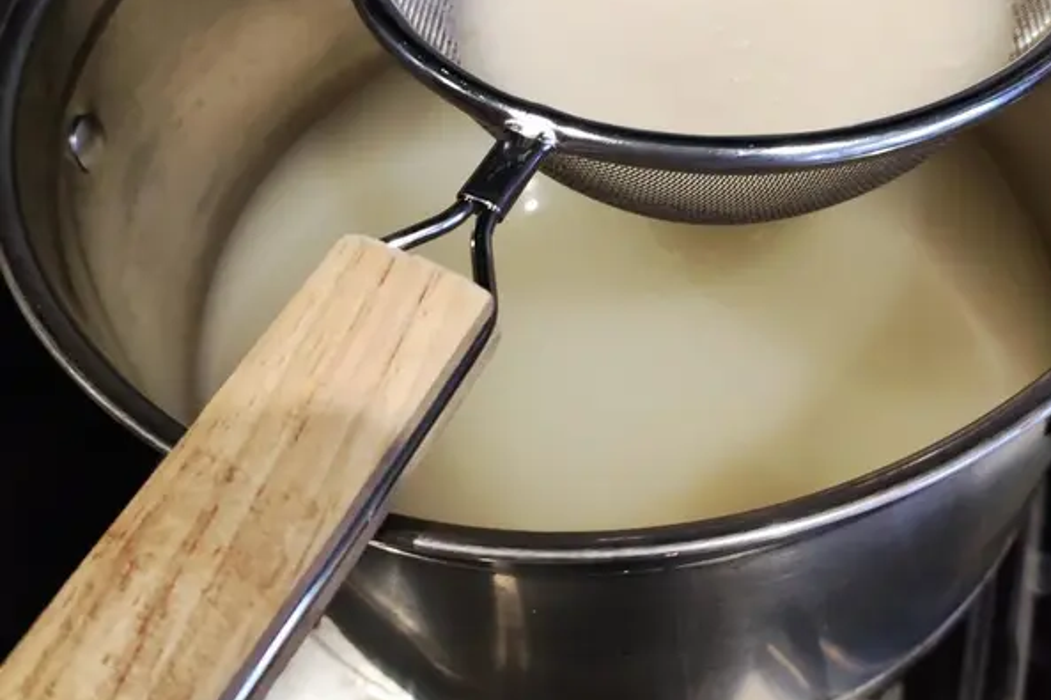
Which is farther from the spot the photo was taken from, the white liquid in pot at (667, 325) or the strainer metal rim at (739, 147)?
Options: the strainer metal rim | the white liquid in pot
the white liquid in pot
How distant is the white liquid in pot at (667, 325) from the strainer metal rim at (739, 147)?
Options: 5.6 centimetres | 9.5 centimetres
9.5 centimetres
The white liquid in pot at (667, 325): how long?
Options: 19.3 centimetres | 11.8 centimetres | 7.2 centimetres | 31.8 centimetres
19.3 centimetres
